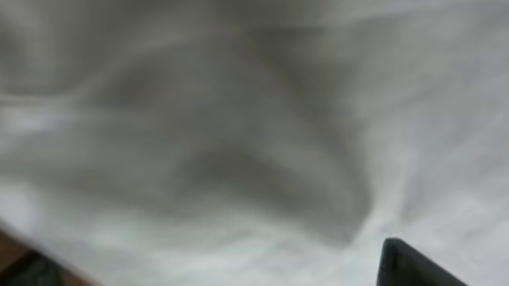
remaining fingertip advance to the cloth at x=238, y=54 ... 0.013 m.
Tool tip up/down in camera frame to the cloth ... Up.
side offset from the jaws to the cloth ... 0.003 m right.
